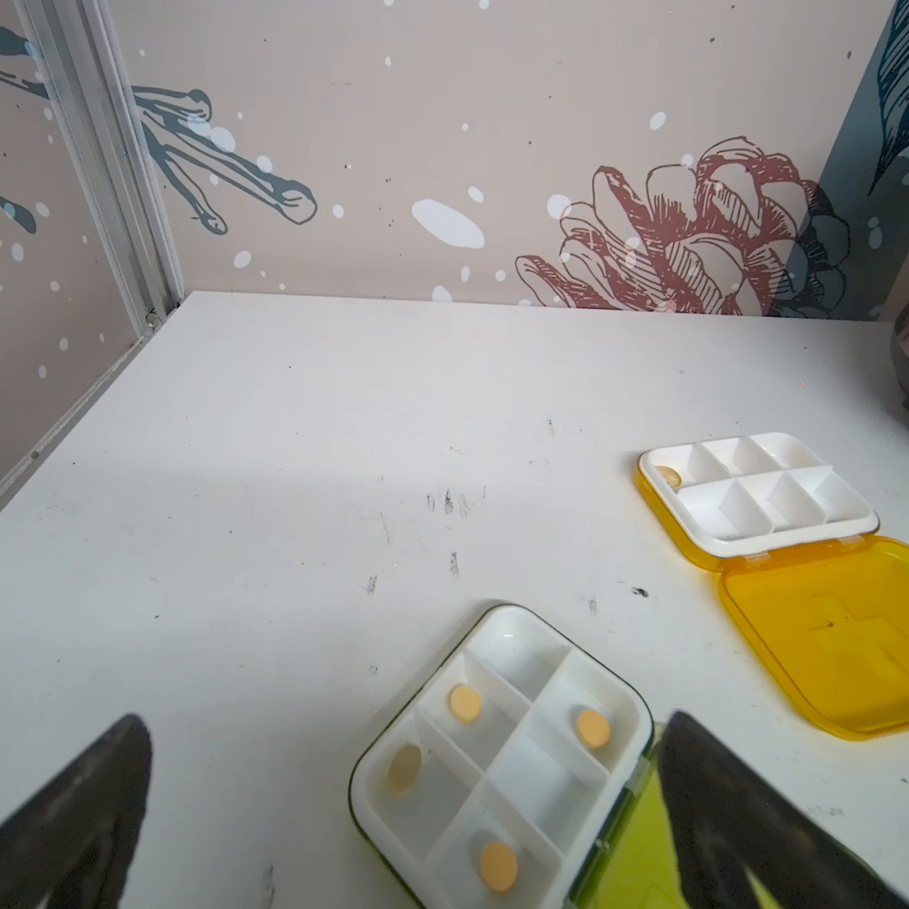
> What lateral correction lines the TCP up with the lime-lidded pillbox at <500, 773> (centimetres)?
3.3 centimetres right
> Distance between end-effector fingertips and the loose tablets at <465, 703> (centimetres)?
~10.1 centimetres
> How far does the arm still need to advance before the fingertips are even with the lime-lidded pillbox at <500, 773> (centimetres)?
~4.3 centimetres
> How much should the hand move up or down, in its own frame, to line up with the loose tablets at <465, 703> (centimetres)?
7.4 centimetres down
